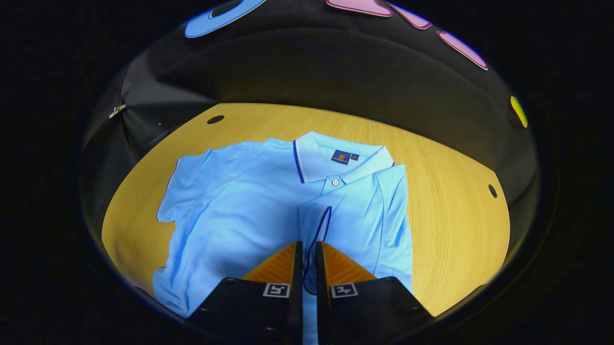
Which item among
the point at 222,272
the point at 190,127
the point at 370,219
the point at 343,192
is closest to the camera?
the point at 222,272

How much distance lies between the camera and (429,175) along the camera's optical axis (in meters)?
0.23

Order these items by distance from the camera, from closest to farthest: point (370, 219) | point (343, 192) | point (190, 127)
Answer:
point (370, 219), point (343, 192), point (190, 127)

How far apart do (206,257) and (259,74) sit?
1.422 ft

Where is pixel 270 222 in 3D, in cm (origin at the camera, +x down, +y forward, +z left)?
(5.9, 16.5, 4.3)

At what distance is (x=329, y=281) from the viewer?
77 millimetres

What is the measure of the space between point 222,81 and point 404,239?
58.7 cm

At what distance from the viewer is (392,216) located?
0.558ft

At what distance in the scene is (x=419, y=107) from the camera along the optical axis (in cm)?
25.0

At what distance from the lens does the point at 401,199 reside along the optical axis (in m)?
0.19

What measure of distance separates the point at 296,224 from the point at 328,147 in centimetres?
16.2

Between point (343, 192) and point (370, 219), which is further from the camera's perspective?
point (343, 192)

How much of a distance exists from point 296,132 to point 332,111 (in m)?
0.15

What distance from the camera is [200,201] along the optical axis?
0.17m

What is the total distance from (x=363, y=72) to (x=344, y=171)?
243 mm

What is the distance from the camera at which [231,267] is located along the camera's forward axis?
123mm

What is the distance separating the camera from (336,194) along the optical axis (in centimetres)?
19.4

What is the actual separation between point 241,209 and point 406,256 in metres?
0.21

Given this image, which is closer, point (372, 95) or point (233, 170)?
point (233, 170)

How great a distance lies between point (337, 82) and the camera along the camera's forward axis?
279 millimetres

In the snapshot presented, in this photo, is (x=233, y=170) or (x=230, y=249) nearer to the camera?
(x=230, y=249)

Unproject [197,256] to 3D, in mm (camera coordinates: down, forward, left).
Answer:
(106, 123, 129)

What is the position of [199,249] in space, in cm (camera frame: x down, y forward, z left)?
(9.8, 12.9, 12.8)
